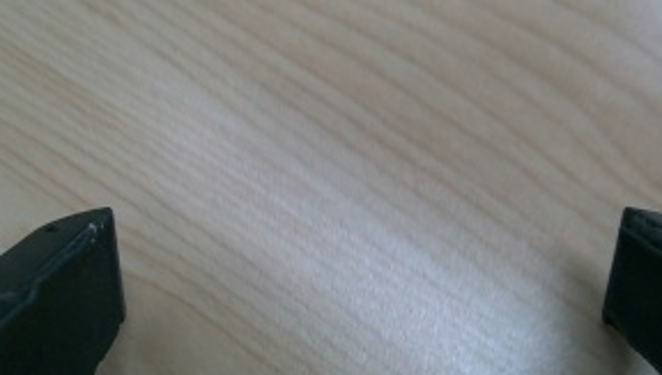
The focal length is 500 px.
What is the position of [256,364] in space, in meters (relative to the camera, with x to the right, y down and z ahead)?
(-0.015, 0.035, 0.097)

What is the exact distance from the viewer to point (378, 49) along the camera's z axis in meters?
0.132

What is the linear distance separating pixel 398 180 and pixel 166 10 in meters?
0.083

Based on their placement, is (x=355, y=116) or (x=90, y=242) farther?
(x=355, y=116)

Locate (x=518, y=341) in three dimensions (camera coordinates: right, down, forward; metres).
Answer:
(0.037, 0.030, 0.098)

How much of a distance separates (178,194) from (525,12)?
0.103 metres

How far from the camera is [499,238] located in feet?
0.352

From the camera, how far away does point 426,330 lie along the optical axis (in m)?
0.099

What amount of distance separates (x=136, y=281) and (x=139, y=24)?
2.96 inches

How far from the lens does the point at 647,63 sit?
12.7 centimetres

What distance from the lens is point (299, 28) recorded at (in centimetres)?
13.6

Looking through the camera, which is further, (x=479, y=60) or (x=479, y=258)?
(x=479, y=60)

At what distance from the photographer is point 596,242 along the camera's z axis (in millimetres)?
106

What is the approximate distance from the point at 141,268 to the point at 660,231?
96 millimetres

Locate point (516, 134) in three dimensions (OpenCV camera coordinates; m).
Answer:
(0.044, -0.012, 0.119)

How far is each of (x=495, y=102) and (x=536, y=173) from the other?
0.021 m

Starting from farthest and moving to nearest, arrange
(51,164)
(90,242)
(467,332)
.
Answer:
(51,164), (467,332), (90,242)

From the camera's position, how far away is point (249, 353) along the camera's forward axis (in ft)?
0.322

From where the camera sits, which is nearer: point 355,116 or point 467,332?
point 467,332

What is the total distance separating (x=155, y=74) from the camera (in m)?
0.131

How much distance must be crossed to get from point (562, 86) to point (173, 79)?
0.323 ft

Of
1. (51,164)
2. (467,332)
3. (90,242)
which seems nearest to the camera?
(90,242)

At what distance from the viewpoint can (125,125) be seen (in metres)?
0.123
